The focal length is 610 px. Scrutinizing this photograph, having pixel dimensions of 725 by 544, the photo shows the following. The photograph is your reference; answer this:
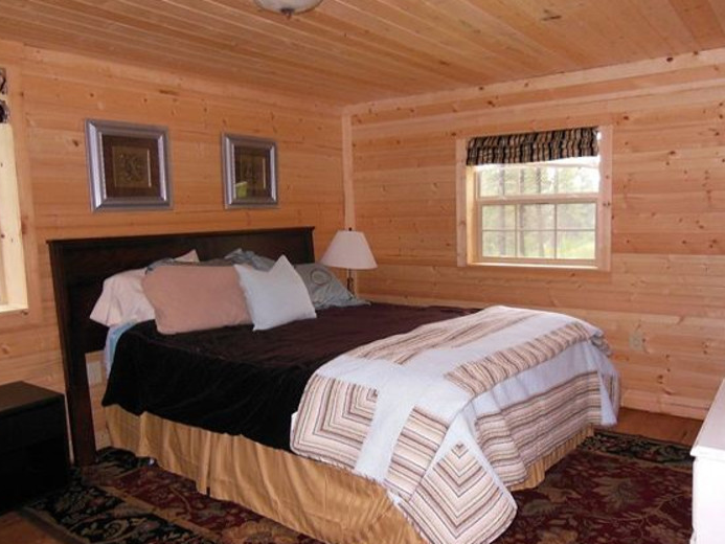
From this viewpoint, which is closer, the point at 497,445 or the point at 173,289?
the point at 497,445

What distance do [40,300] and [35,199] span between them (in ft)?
1.75

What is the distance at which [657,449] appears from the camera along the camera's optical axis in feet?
10.8

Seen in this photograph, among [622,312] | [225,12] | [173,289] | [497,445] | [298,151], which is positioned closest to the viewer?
[497,445]

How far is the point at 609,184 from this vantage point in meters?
3.96

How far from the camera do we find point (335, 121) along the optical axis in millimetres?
5084

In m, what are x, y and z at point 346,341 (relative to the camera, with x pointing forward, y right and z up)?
(2.86, -0.07, -0.33)

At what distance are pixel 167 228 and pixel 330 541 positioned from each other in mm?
2229

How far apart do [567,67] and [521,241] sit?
4.11 ft

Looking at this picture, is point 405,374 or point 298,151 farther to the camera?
point 298,151

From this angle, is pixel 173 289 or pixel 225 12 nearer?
pixel 225 12

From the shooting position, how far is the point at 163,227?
379cm

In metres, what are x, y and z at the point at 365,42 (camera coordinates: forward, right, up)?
(3.22, 0.02, 1.22)

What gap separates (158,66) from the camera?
3.62 metres

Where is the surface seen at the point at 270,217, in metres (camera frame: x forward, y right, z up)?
(4.52, -0.69, 0.41)

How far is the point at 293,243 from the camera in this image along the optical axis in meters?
4.55

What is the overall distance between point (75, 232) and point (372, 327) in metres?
1.73

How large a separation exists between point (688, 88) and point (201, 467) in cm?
349

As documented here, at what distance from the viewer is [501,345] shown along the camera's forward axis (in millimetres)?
2654

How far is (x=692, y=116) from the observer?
144 inches

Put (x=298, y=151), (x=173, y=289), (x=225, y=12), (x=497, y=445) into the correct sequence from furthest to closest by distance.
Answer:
(x=298, y=151) > (x=173, y=289) > (x=225, y=12) > (x=497, y=445)

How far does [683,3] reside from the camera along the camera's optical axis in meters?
2.72

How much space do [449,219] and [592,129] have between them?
123 centimetres
